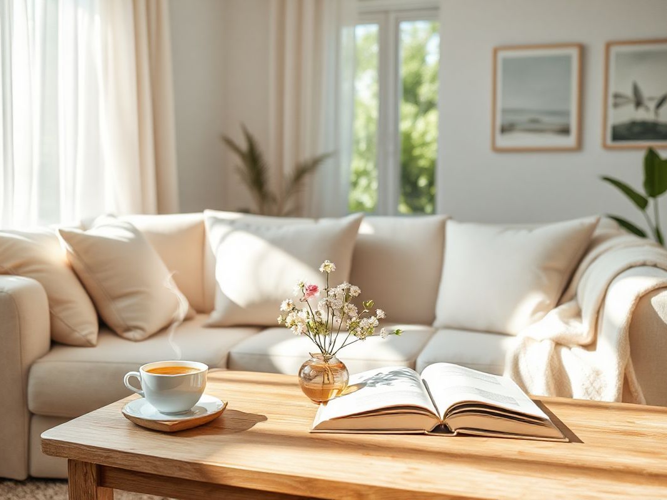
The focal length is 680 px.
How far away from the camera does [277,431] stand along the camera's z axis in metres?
1.32

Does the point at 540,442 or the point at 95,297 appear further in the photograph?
the point at 95,297

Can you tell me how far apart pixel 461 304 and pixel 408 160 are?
7.48ft

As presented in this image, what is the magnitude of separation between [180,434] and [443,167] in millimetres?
3580

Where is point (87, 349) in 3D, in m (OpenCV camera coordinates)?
(-0.86, 0.35, 2.35)

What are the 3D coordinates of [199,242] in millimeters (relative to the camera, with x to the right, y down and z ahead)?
(-604, -35, 3036)

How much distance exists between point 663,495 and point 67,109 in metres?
2.99

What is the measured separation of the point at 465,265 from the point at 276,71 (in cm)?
264

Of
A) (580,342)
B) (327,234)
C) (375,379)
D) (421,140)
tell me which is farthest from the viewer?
(421,140)

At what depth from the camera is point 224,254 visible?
9.33 ft

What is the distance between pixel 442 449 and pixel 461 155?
3520 millimetres

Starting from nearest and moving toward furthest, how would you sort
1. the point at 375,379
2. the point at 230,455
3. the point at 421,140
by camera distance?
the point at 230,455, the point at 375,379, the point at 421,140

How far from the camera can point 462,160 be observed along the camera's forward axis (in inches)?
179

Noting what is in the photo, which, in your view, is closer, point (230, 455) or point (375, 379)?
point (230, 455)

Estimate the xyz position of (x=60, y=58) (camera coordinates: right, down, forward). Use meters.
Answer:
(-1.30, -0.91, 3.18)

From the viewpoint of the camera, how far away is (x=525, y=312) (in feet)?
8.42

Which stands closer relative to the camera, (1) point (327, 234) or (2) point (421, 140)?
(1) point (327, 234)

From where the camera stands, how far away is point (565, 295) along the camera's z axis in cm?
269

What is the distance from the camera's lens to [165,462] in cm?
117

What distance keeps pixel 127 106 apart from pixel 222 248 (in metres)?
1.23

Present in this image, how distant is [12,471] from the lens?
2.20 m

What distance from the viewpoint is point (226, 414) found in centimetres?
142

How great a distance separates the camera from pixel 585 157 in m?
4.33
